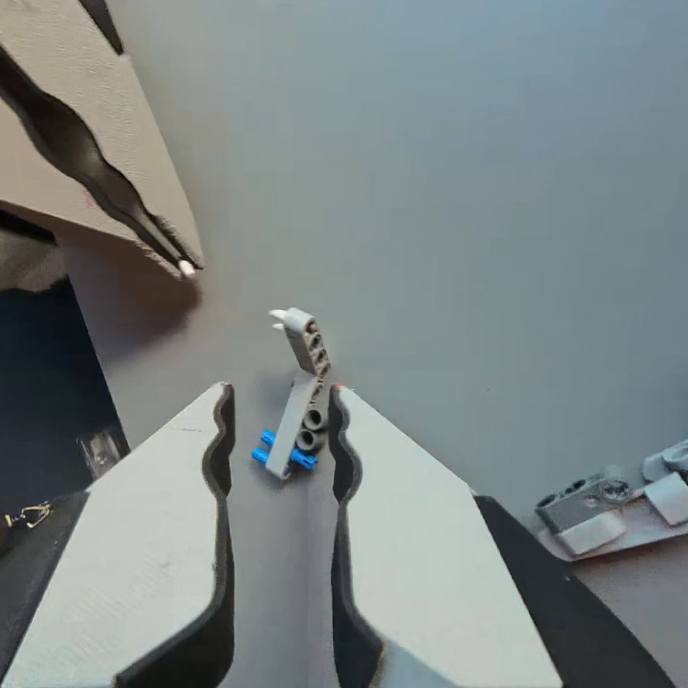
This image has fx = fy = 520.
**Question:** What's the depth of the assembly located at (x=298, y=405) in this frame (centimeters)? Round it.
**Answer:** roughly 18 centimeters

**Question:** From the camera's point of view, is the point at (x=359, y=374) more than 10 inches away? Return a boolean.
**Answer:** false

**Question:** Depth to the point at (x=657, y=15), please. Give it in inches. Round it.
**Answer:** roughly 6 inches

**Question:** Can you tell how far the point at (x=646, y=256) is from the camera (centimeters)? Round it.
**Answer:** roughly 15 centimeters

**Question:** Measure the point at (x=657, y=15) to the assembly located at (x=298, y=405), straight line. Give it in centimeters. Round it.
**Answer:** roughly 13 centimeters

